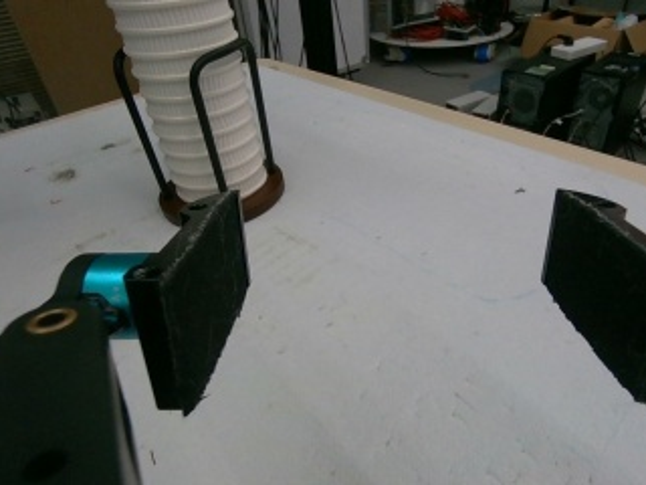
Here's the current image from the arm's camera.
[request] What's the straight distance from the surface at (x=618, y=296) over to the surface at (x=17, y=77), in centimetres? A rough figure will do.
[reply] Around 267 centimetres
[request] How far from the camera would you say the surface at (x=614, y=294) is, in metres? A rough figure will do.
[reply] Around 0.08 metres
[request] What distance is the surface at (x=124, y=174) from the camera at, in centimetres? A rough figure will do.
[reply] Around 45 centimetres
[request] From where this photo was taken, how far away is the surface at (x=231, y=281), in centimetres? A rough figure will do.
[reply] Around 11 centimetres
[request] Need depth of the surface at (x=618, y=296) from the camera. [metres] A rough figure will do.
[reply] Around 0.08 metres
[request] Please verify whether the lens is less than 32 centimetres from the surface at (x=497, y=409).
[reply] Yes
